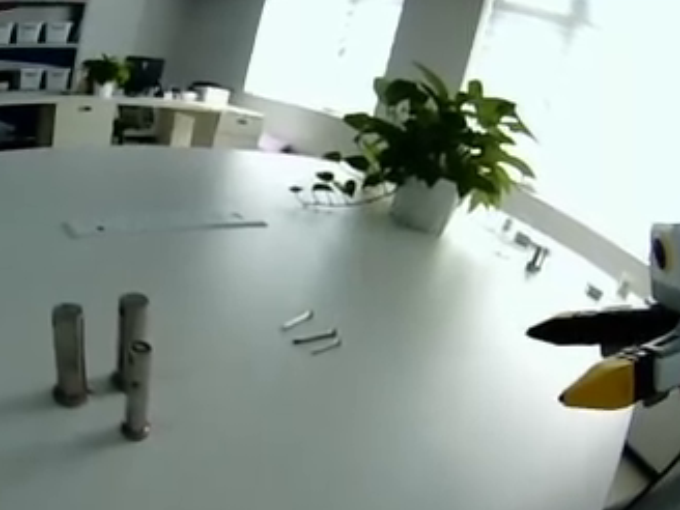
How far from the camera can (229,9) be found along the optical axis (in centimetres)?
437.4

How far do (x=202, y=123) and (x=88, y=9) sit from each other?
8.505 ft

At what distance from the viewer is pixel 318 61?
3630 mm

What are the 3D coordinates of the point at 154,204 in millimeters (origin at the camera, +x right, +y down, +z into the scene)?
(-271, -85, 618)

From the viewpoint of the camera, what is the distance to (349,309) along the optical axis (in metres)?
0.472

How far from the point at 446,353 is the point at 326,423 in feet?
0.671

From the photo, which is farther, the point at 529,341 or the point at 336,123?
the point at 336,123

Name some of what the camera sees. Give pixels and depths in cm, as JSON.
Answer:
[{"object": "metal pins", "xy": [137, 394], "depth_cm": 21.0}]

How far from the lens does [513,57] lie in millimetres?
2461

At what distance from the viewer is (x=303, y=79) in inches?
147.66

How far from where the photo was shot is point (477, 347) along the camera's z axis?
49.6 cm

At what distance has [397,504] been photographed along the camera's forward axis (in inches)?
9.43

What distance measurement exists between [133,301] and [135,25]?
566.8 centimetres

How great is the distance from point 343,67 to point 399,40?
0.655m

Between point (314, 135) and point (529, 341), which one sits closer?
point (529, 341)

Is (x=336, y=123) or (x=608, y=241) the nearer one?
(x=608, y=241)

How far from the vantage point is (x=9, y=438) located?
18.0 cm

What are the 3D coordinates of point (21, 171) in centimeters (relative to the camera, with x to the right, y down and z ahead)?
(-56.6, -19.3, 65.3)
